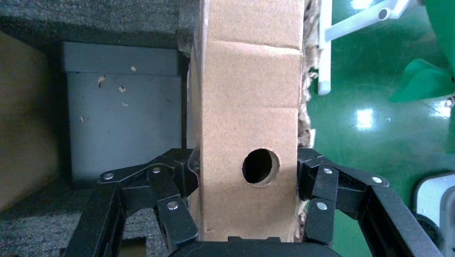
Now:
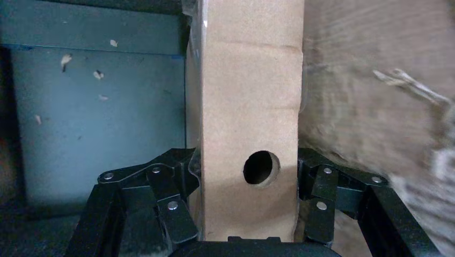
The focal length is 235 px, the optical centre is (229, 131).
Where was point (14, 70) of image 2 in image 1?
[69, 87]
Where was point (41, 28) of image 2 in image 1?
[87, 59]
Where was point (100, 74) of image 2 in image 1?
[123, 88]
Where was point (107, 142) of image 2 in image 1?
[127, 136]
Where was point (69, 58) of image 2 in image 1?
[103, 78]
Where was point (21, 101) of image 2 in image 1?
[71, 107]
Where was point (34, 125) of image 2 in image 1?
[79, 123]
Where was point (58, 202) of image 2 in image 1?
[92, 177]
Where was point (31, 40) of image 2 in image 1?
[80, 67]
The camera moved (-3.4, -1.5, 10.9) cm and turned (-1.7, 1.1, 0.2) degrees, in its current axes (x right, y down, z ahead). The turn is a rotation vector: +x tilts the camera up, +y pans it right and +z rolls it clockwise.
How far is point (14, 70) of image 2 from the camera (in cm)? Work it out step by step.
Same point in image 1: (69, 87)
Lens distortion: small
With the camera's turn undone = (69, 87) rotated by (1.7, -1.1, -0.2) degrees = (61, 80)
Disparity in x = 61 − 14 = 47 px
Pixels from centre = 61 − 229 = -168 px
Depth = (focal length × move right − pixels from centre × move ahead) ÷ disparity = (235 × (-3.4) − (-168) × 10.9) ÷ 47 = (-799 − (-1831.2)) ÷ 47 = 1032.2 ÷ 47 = 22.0 cm
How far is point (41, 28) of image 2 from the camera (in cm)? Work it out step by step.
Same point in image 1: (87, 59)
Lens distortion: small
With the camera's turn undone = (87, 59) rotated by (1.7, -1.1, -0.2) degrees = (79, 51)
Disparity in x = 79 − 41 = 38 px
Pixels from centre = 79 − 229 = -150 px
Depth = (focal length × move right − pixels from centre × move ahead) ÷ disparity = (235 × (-3.4) − (-150) × 10.9) ÷ 38 = (-799 − (-1635)) ÷ 38 = 836 ÷ 38 = 22.0 cm
